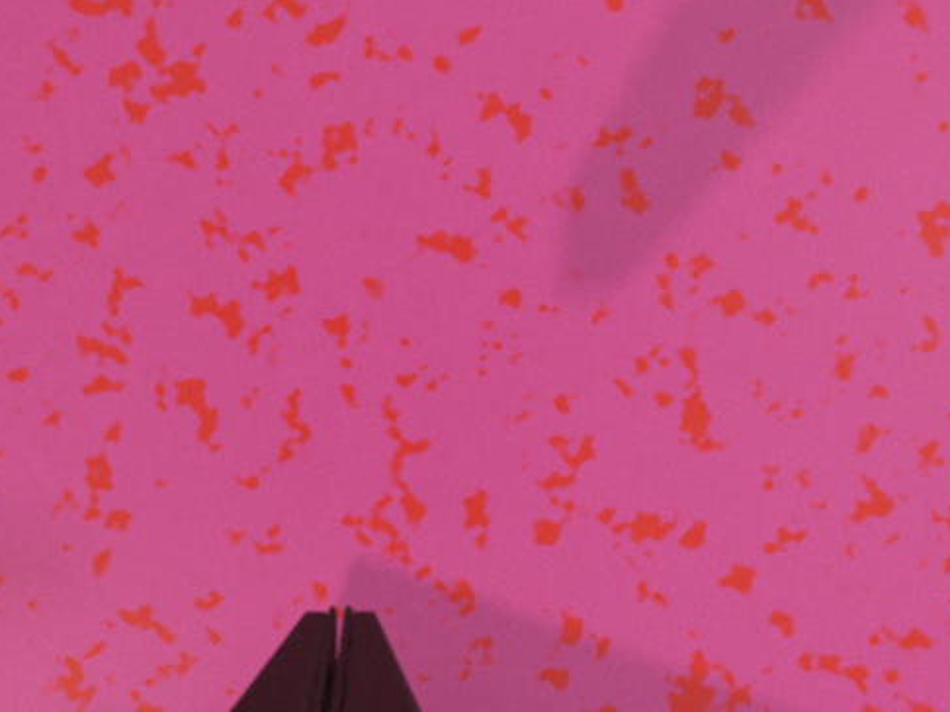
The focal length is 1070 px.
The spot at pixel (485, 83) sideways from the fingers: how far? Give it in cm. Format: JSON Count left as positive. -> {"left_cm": -2.0}
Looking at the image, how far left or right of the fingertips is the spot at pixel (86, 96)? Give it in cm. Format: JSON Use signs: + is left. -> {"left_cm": 4.1}
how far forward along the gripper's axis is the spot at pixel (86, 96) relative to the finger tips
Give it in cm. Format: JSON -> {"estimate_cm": 3.3}
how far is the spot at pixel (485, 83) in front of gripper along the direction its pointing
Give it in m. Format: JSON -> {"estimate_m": 0.032}
